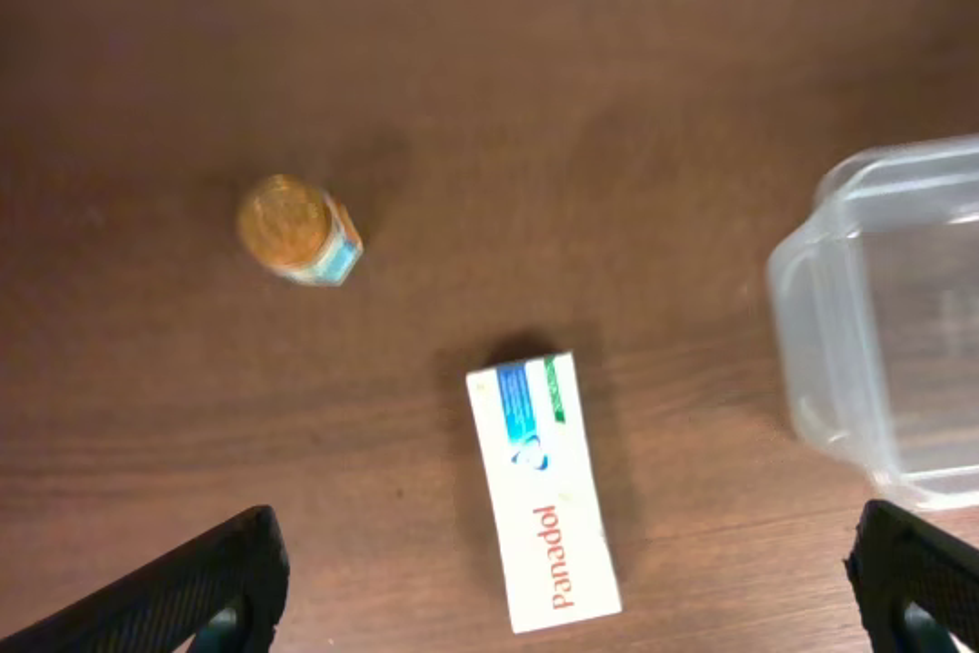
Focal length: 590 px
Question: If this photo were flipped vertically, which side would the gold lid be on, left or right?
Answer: Left.

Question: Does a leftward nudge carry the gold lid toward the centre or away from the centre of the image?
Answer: Away from the centre.

